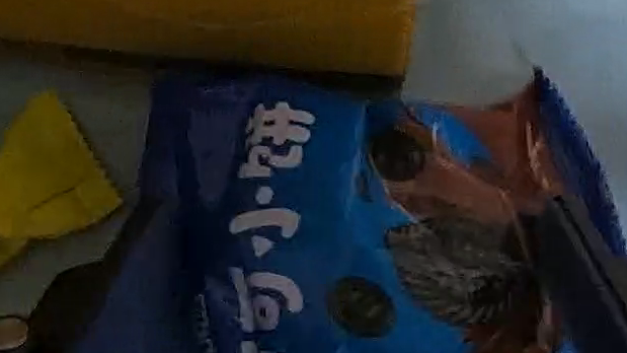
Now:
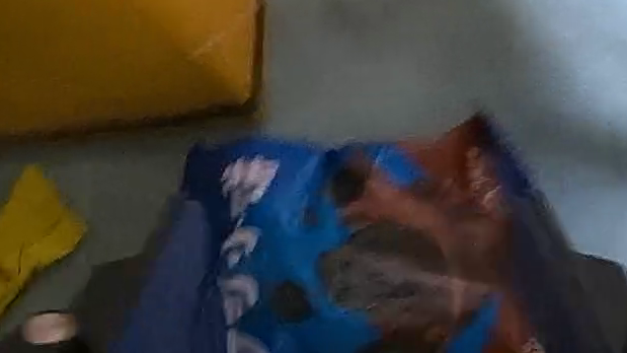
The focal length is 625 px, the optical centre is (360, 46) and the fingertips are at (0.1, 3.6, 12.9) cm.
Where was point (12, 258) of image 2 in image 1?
[5, 222]
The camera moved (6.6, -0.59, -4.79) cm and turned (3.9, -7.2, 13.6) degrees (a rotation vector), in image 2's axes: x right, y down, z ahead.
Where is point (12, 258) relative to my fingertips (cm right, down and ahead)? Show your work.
Same point in image 1: (5, 222)
Lens distortion: too large to triangulate
Depth ≈ 18.3 cm
Right of the camera ≈ -12.1 cm
Down from the camera ≈ 7.3 cm
From the fingertips = (right, down, depth) − fingertips = (-12.1, 7.3, 18.3) − (0.1, 3.6, 12.9) = (-12.2, 3.7, 5.4) cm
Between the fingers? no
